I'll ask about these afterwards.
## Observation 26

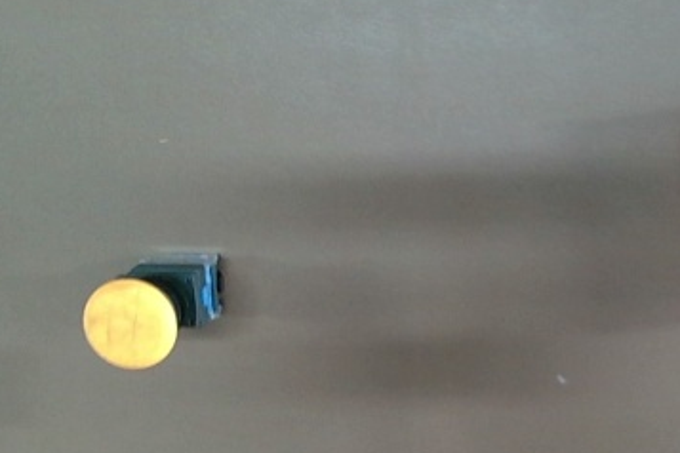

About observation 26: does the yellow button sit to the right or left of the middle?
left

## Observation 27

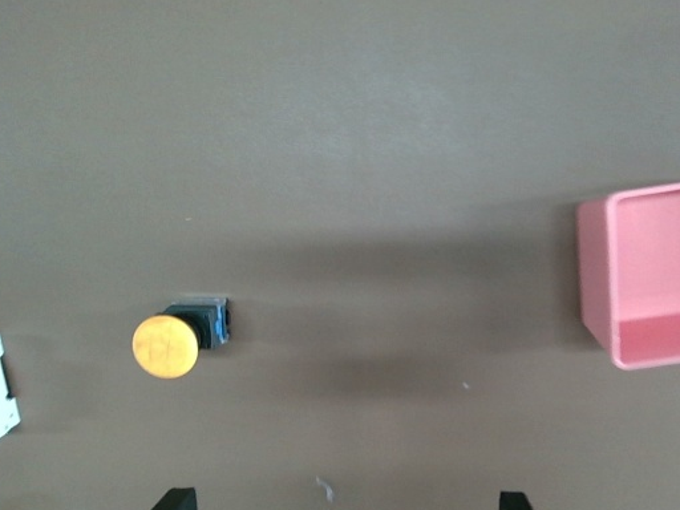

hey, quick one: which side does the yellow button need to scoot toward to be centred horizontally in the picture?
right

